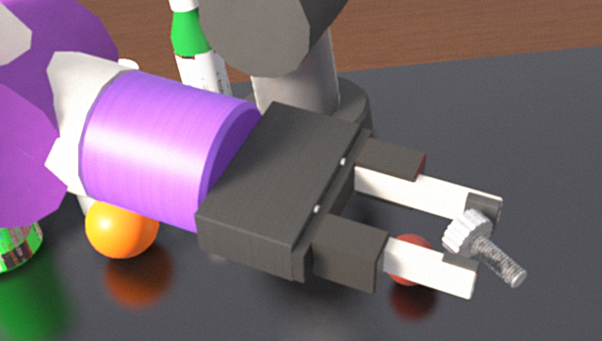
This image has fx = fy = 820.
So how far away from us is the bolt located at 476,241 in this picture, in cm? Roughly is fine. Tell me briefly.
It's about 38 centimetres away.
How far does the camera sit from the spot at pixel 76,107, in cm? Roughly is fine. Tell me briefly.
Maybe 41 centimetres.
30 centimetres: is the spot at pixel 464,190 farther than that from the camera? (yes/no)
yes
